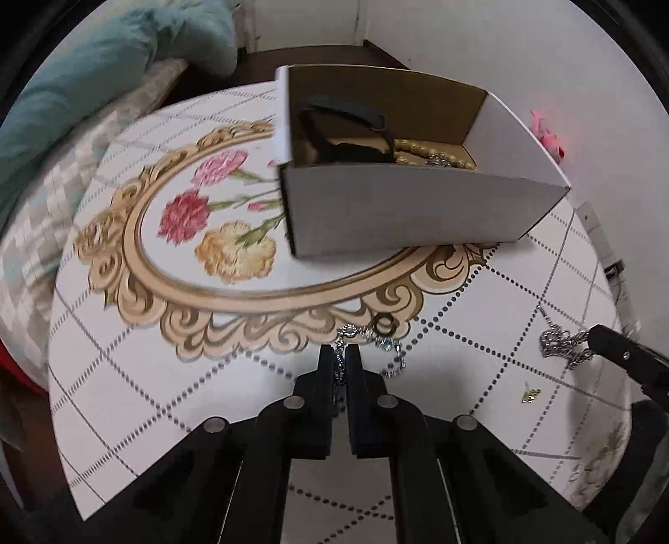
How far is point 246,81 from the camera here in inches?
40.93

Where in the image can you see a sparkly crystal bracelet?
(376, 339)

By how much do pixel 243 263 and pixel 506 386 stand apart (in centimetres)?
18.1

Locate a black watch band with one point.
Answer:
[347, 126]

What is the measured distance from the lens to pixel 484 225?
0.460ft

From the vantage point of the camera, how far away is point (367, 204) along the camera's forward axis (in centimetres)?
11.1

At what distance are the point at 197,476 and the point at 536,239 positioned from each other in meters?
0.26

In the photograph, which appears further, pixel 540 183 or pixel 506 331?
pixel 506 331

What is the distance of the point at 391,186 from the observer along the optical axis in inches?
4.00

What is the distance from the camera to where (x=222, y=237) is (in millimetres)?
151

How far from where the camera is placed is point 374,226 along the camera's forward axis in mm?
129

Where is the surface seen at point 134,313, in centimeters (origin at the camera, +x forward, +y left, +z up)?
(12.7, 13.1, -1.9)

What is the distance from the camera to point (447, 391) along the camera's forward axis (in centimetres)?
12.5

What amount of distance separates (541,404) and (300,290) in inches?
7.24

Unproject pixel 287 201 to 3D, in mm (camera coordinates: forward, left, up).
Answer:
(102, 21, 34)

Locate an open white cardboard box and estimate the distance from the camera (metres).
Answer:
[418,209], 0.120 metres

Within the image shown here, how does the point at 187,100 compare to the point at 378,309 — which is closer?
the point at 378,309

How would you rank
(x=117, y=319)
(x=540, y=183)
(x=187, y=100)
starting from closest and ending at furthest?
(x=540, y=183) → (x=117, y=319) → (x=187, y=100)

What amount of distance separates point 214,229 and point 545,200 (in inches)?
8.57

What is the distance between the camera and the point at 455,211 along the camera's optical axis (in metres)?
0.12
